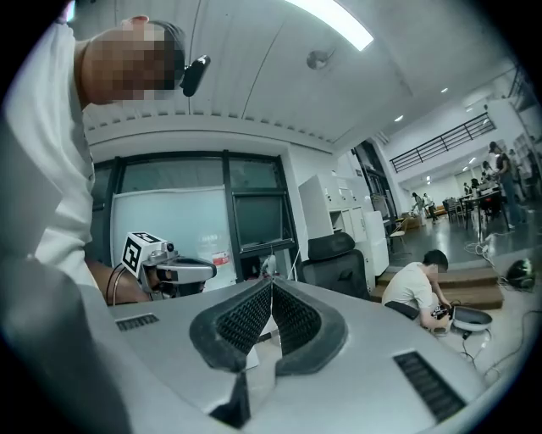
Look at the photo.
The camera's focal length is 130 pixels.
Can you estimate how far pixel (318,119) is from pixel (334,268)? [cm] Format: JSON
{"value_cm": 217}

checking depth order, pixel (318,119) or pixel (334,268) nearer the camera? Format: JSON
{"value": "pixel (334,268)"}

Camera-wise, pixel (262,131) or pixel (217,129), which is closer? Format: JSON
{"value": "pixel (217,129)"}

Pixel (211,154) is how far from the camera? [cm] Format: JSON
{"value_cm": 172}

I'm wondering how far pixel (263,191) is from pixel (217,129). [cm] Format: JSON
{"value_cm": 109}

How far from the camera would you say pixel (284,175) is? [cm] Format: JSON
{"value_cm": 209}

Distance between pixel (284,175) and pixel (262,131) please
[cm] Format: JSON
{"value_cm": 78}

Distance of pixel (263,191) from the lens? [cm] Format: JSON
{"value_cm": 187}

